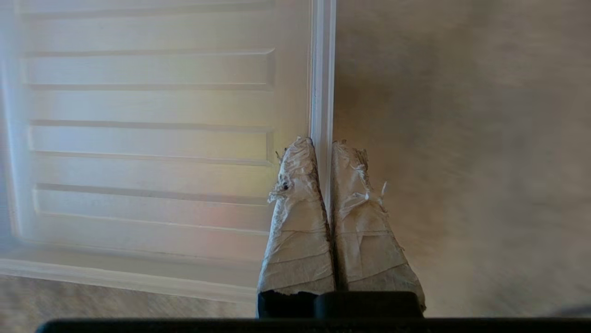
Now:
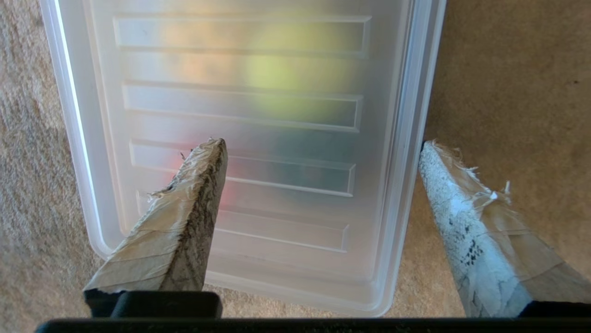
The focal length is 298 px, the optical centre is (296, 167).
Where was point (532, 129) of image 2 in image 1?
[400, 184]
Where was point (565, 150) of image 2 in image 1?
[420, 195]
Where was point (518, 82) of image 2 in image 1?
[388, 158]
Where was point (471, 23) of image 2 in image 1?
[359, 129]
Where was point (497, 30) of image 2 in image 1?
[373, 132]
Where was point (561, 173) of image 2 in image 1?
[420, 208]
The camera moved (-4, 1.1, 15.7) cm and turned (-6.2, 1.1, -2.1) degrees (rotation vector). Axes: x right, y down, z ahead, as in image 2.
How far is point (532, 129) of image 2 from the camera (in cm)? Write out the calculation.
Match in image 1: (400, 184)
Lens distortion: small
Without the rotation = (400, 184) rotated by (6.2, -1.1, 2.1) degrees = (393, 155)
Disparity in x = 393 - 532 = -139 px
Pixels from centre = 393 - 296 = 97 px
Depth = (focal length * move right - pixels from centre * move ahead) / disparity = (298 * (-4) - 97 * 15.7) / (-139) = (-1192 - 1522.9) / (-139) = -2714.9 / (-139) = 19.5 cm
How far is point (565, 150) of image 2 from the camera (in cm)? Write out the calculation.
Match in image 1: (420, 195)
Lens distortion: small
Without the rotation = (420, 195) rotated by (6.2, -1.1, 2.1) degrees = (412, 167)
Disparity in x = 412 - 565 = -153 px
Pixels from centre = 412 - 296 = 116 px
Depth = (focal length * move right - pixels from centre * move ahead) / disparity = (298 * (-4) - 116 * 15.7) / (-153) = (-1192 - 1821.2) / (-153) = -3013.2 / (-153) = 19.7 cm
